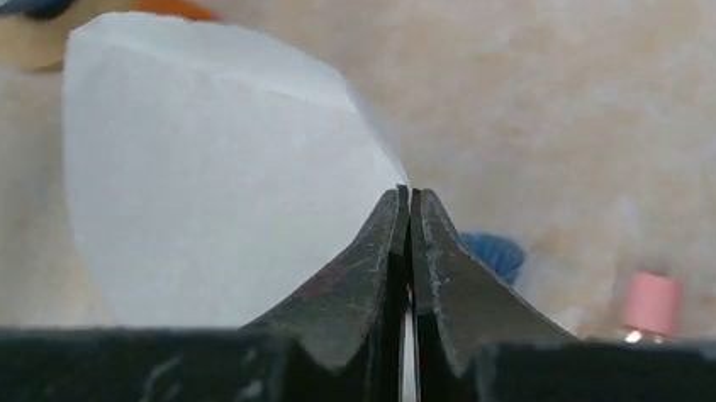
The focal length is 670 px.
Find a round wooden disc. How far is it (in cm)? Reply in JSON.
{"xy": [26, 43], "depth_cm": 39.6}
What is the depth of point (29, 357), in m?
0.033
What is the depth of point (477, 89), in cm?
46.6
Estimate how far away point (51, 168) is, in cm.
54.2
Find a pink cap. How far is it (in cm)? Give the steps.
Location: (652, 306)
Opposite edges: (646, 332), (660, 277)
Apparent span = sqrt((660 - 646)^2 + (332 - 277)^2) = 57 px
Actual span ≈ 3.0 cm
Distance from the camera = focal length * actual span / apparent span = 670 * 3.0 / 57 = 35.3 cm
